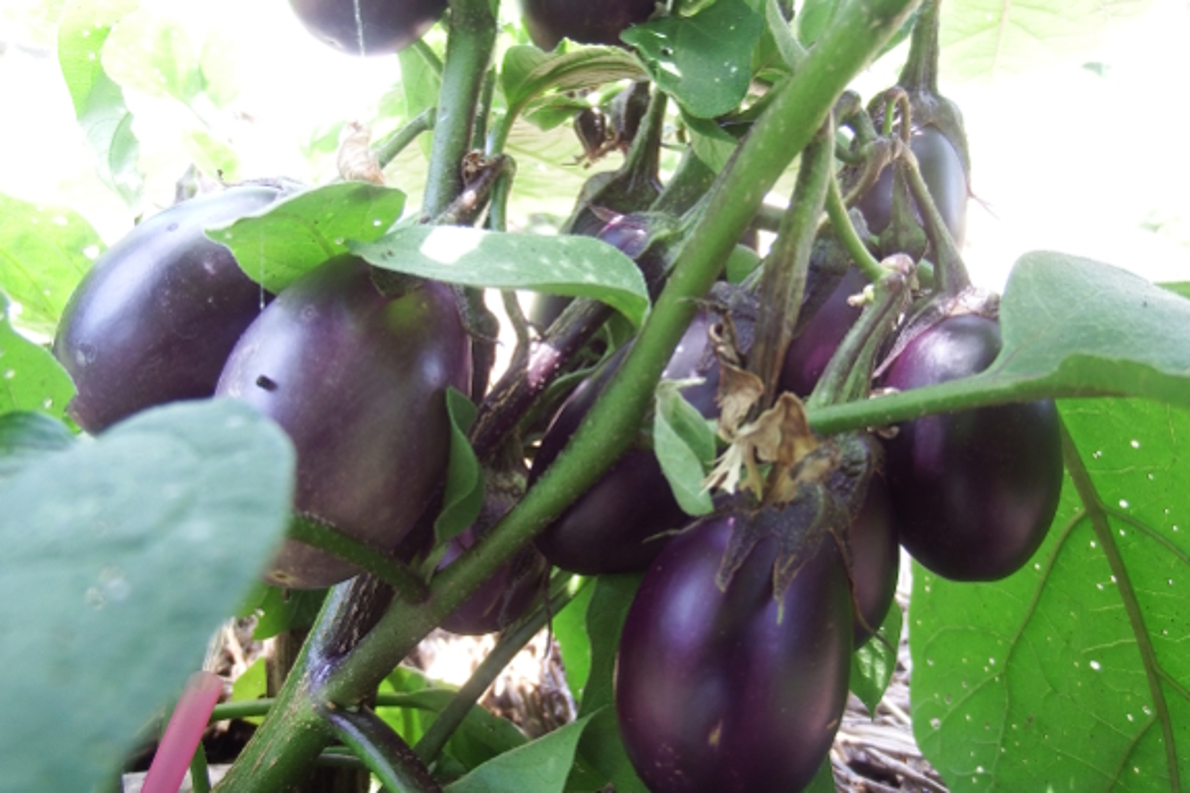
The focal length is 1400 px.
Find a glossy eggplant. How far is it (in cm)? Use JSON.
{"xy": [354, 404], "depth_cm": 44.2}
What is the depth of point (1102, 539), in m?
0.620
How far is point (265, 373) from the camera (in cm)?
44.1
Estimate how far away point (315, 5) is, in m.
0.543
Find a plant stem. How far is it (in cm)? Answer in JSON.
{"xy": [791, 263], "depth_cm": 47.8}
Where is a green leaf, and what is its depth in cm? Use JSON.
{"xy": [514, 263], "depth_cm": 40.7}
